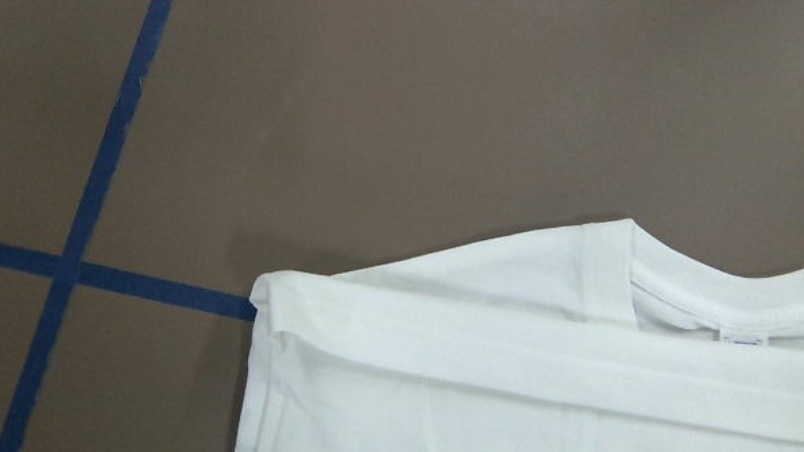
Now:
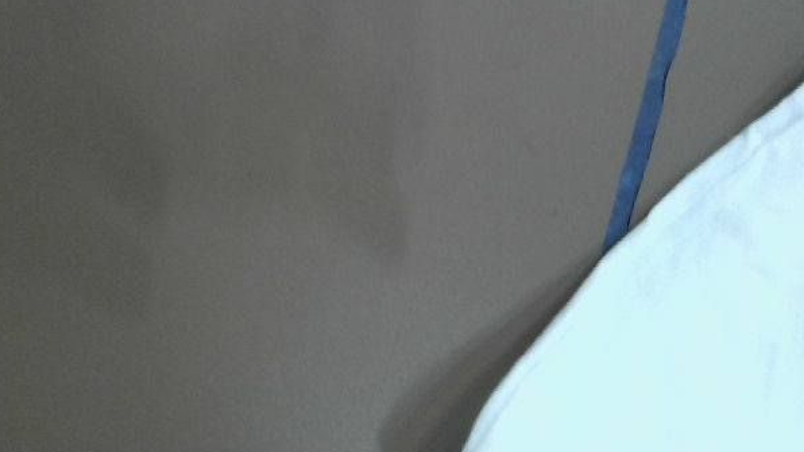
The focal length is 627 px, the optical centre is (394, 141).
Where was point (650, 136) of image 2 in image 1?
out of view
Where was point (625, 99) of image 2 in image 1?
out of view
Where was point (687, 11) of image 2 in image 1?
out of view
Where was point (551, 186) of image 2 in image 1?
out of view
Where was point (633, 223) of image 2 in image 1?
out of view
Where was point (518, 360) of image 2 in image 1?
out of view
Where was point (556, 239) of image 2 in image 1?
out of view
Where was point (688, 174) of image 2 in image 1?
out of view
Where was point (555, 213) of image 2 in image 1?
out of view
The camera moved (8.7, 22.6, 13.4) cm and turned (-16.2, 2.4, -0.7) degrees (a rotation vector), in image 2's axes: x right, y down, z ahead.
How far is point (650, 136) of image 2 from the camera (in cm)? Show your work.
In image 1: out of view, so can't triangulate
Depth by eye: about 24.3 cm
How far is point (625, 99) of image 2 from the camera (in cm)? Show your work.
In image 1: out of view, so can't triangulate
Depth by eye: about 23.8 cm
